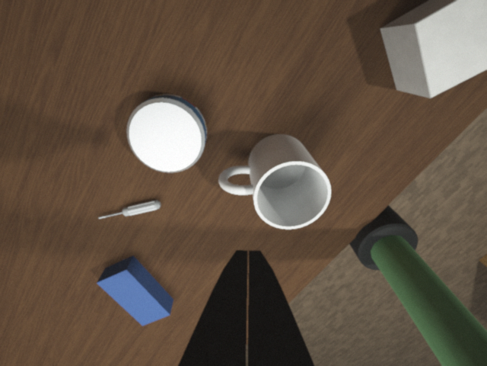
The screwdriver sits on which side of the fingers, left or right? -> Left
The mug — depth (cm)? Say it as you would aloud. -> Thirty-six centimetres
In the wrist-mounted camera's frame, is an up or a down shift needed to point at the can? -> Up
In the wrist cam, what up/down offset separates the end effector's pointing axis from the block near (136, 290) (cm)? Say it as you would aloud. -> Down twenty-two centimetres
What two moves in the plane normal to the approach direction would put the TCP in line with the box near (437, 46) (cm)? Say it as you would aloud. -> Right seventeen centimetres / up eleven centimetres
